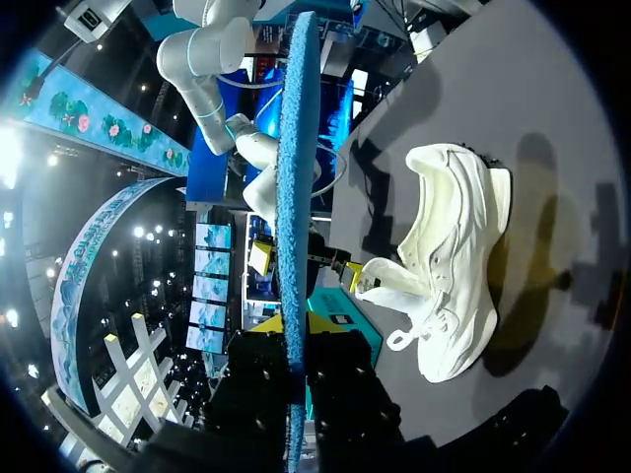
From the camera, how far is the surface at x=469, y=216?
0.15m

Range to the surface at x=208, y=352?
6.03m

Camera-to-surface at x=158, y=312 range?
4.86m

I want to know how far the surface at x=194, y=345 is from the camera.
5.98m

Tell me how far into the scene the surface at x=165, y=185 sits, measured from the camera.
4.70m

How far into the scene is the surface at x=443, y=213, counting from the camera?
0.21m

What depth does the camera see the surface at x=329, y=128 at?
2.23m

